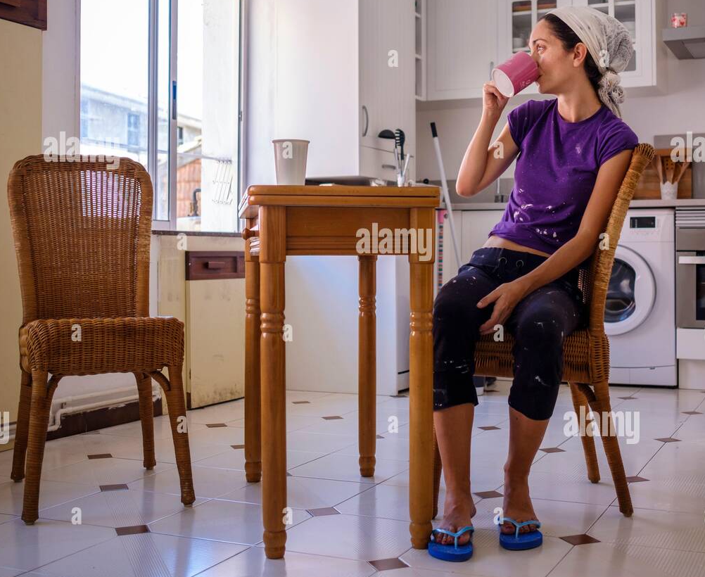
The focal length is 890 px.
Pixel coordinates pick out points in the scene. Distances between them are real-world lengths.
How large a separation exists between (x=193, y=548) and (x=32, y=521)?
0.48 metres

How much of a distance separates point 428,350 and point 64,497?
1.17 m

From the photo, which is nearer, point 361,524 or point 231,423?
point 361,524

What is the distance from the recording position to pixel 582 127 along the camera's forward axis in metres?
2.19

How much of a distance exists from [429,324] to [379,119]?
2759mm

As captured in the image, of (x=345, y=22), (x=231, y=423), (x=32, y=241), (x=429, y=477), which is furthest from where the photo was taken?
(x=345, y=22)

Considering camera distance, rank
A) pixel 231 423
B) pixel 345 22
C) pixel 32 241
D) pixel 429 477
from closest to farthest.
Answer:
1. pixel 429 477
2. pixel 32 241
3. pixel 231 423
4. pixel 345 22

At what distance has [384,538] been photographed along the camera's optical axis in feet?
6.69

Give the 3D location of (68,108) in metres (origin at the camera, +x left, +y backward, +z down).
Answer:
(1.06, -3.35, -0.67)

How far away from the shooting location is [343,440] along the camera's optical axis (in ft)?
10.5

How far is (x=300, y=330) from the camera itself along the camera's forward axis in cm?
453

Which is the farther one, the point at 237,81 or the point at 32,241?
the point at 237,81

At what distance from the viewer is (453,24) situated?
516cm

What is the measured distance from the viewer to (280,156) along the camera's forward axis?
7.41 feet

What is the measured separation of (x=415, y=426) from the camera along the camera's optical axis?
1.94 meters

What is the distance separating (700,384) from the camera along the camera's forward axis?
4.38 metres

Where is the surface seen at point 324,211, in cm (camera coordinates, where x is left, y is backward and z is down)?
(6, -190, -16)

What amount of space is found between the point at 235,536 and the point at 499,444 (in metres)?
1.29

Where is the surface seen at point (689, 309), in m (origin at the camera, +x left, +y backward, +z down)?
(-1.67, -4.33, 0.10)

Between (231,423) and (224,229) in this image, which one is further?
(224,229)

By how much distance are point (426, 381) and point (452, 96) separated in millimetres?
3586

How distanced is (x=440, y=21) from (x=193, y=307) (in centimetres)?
241

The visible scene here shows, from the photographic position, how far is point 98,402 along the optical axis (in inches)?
137
